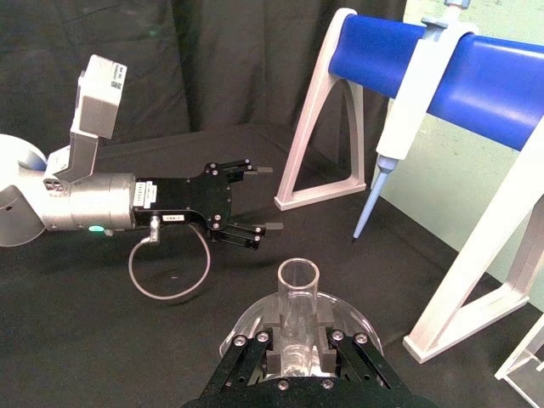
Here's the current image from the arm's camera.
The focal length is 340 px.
the surface at (417, 297) depth value: 396 mm
the surface at (29, 391) depth value: 296 mm
the surface at (19, 209) depth value: 297 mm
the surface at (274, 215) depth value: 525 mm
